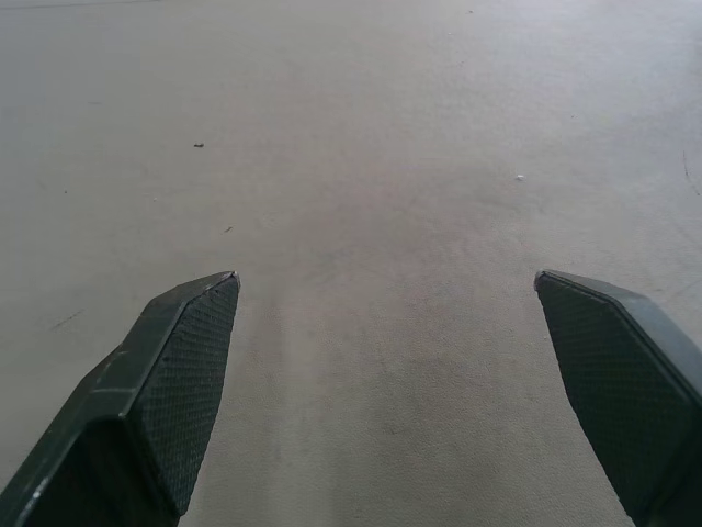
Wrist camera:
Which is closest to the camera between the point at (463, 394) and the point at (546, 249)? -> point at (463, 394)
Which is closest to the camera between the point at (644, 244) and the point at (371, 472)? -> point at (371, 472)
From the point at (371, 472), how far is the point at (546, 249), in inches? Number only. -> 3.6
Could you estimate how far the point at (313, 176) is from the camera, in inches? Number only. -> 6.3
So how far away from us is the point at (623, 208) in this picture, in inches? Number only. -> 6.1
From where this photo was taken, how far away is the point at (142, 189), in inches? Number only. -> 6.0
